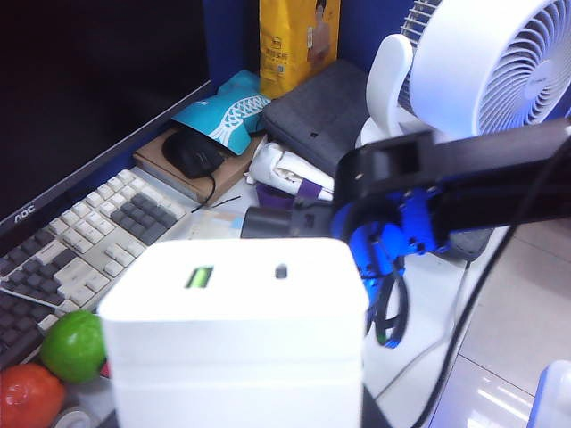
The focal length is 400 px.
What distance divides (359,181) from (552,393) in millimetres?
449

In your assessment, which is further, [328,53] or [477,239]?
[328,53]

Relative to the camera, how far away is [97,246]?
566mm

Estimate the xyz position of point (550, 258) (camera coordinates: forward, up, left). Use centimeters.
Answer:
(168.4, -17.9, -106.3)

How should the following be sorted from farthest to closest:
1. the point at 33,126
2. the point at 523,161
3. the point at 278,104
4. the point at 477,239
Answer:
1. the point at 278,104
2. the point at 477,239
3. the point at 33,126
4. the point at 523,161

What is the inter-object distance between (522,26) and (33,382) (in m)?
0.611

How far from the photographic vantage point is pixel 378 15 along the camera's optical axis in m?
0.775

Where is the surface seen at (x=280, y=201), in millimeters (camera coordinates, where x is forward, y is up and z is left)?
(657, 21, 20)

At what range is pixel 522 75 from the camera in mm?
447

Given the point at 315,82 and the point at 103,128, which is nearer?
the point at 103,128

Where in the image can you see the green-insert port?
[198,277]

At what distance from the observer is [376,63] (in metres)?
0.523

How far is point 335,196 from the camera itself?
270 millimetres

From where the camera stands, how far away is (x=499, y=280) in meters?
1.581

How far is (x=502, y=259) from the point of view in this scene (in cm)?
165.0

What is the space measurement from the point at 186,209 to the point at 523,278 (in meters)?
1.450

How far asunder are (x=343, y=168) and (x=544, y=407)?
0.438 metres

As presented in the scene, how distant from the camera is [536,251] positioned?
1.700 metres
